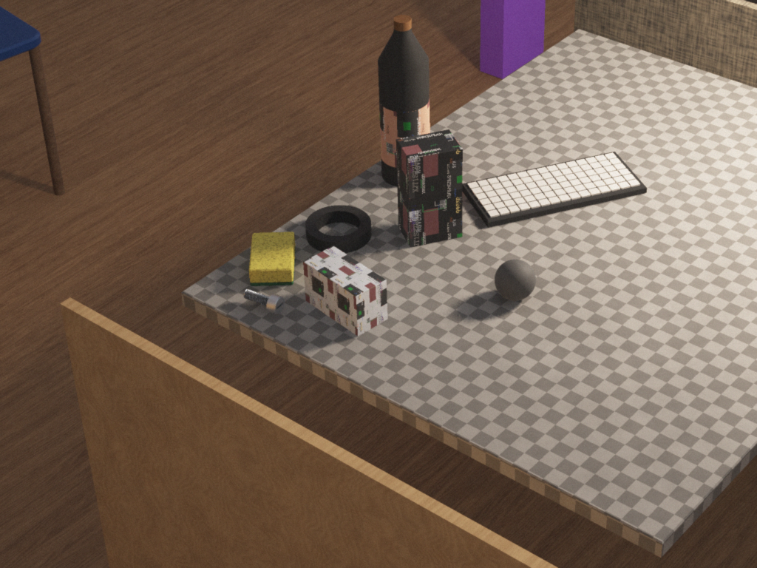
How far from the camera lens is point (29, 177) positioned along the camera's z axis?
4.214 metres

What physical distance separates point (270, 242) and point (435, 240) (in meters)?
0.280

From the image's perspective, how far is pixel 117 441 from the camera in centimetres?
249.6

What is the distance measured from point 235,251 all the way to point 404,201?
51.64 inches

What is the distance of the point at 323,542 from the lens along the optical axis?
87.91 inches

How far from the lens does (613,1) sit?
3204 millimetres

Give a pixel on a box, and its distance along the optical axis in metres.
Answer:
[429, 188], 2.623 metres

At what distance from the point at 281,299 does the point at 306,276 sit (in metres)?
0.055

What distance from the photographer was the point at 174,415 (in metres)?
2.337

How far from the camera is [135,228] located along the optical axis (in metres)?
4.002

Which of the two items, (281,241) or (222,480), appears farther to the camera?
(281,241)

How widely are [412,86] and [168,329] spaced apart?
1.183m

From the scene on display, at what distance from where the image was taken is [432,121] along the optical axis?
4.383 meters

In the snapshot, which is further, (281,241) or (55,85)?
(55,85)

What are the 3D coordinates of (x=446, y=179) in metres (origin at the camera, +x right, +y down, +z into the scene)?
(0.112, -0.173, 2.622)

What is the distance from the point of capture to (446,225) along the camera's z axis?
267.7 cm

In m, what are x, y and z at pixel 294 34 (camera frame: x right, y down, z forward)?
(-0.255, -0.759, 4.823)

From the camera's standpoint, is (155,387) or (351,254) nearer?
(155,387)

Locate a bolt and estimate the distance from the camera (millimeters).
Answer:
[270,302], 2527 millimeters
